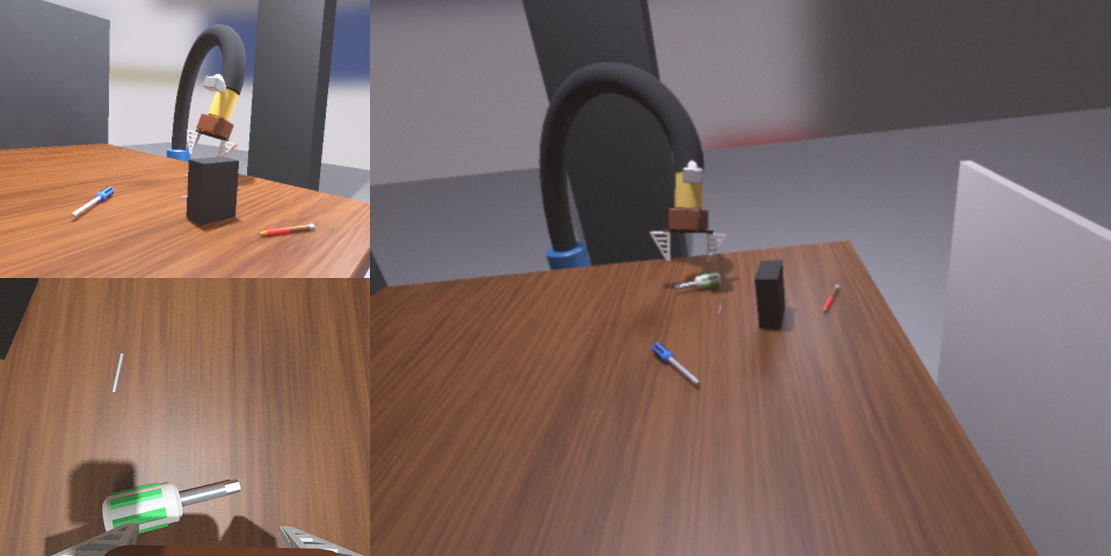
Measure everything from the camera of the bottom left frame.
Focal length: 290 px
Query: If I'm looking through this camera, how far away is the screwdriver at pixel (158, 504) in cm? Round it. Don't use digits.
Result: Seventeen centimetres.
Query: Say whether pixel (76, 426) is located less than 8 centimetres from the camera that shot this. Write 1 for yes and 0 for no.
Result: 0
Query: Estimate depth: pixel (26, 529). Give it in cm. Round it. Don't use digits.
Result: Eighteen centimetres.
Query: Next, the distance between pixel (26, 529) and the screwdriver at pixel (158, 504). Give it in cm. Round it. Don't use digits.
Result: Eight centimetres.
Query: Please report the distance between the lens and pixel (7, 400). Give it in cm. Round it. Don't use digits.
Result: Twenty centimetres.
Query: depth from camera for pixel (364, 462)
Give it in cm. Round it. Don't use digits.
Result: Twenty-two centimetres.
